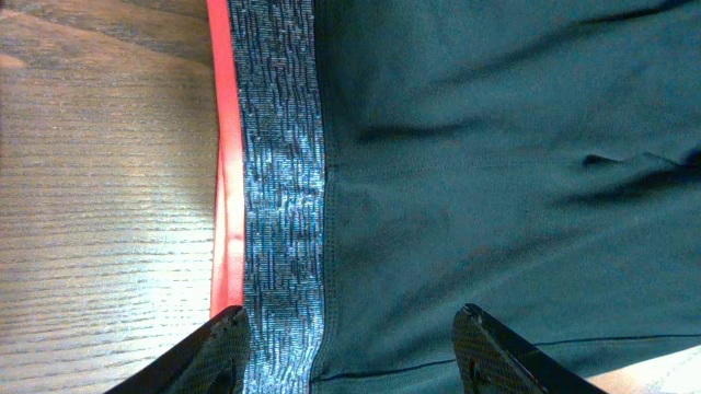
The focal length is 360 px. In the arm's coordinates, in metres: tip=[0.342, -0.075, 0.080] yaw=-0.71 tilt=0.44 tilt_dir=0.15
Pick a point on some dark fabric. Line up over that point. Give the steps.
Dark fabric: at (512, 108)
Spot straight below the gripper: (301, 244)
Error right in the picture ≈ 0.118 m
Error up in the picture ≈ 0.070 m
Picture right, in the arm's axes = (cos(yaw), sin(yaw)) = (cos(-0.71), sin(-0.71)) = (0.758, -0.652)
Picture up, in the arm's axes = (-sin(yaw), cos(yaw)) = (0.652, 0.758)
Move = error right × picture right + error up × picture up = 0.118 × (0.758, -0.652) + 0.070 × (0.652, 0.758) = (0.135, -0.024) m
New position = tip + move = (0.342, -0.075) + (0.135, -0.024) = (0.477, -0.099) m
Length of the move = √(0.135² + (-0.024)²) = 0.137 m
Lined up before moving (within 0.02 m)? 0.137 ≥ 0.02, so no
